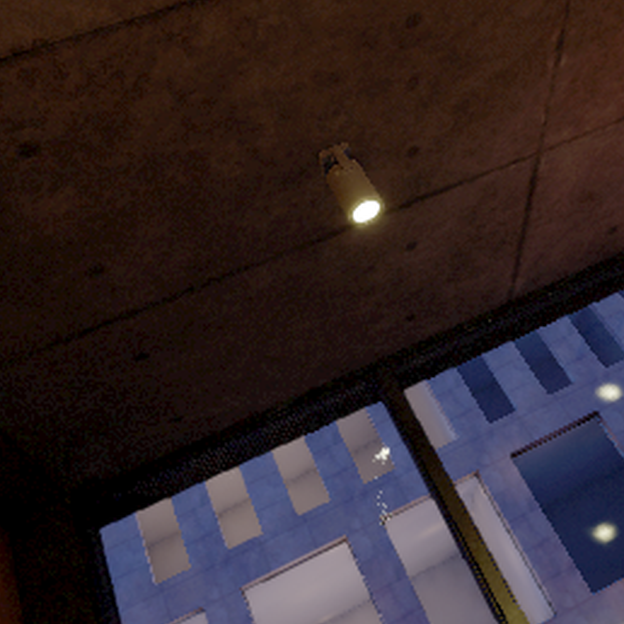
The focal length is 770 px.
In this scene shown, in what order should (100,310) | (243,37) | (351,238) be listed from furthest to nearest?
(351,238), (100,310), (243,37)

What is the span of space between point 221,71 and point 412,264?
191 centimetres

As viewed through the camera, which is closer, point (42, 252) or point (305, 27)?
point (305, 27)

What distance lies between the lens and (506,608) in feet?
14.0

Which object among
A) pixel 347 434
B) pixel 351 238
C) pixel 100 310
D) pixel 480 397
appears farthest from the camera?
pixel 480 397

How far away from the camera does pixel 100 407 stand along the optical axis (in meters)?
4.18

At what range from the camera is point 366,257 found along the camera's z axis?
4.07 m

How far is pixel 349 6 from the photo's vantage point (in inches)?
106

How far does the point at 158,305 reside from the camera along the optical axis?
12.1 ft

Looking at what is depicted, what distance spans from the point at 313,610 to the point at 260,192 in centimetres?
2483

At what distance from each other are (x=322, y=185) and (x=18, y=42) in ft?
4.87

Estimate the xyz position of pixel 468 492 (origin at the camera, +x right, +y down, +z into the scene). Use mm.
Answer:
(4620, 5069, 23309)

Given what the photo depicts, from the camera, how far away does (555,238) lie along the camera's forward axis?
474 cm

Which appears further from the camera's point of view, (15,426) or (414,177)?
(15,426)

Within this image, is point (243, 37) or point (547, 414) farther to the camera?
point (547, 414)

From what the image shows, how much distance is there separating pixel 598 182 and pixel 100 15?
10.3ft

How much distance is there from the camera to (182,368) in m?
4.21

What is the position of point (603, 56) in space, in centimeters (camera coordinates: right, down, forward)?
(141, -123, 351)

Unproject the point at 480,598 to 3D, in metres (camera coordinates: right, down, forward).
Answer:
(5.91, 9.65, 28.13)

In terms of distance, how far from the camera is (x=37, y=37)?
92.8 inches

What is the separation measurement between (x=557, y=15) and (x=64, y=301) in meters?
2.46

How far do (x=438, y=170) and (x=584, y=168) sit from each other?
106 cm

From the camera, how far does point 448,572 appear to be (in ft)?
94.1
